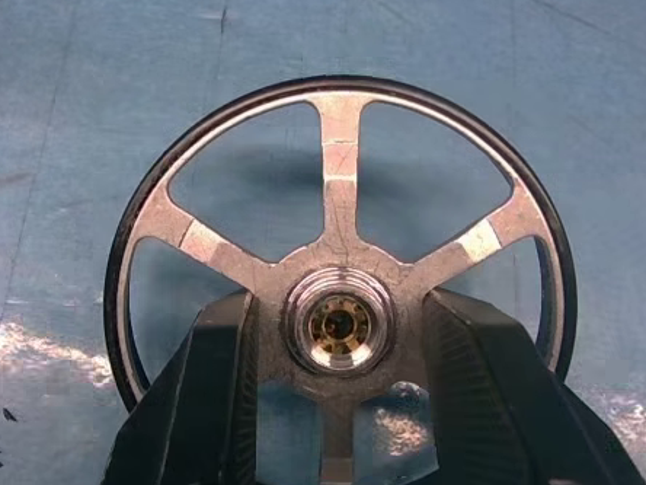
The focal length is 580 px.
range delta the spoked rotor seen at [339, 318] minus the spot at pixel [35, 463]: -2 cm
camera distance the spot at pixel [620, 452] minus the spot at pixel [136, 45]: -8 cm
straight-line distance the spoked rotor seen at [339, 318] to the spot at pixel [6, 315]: 8 cm
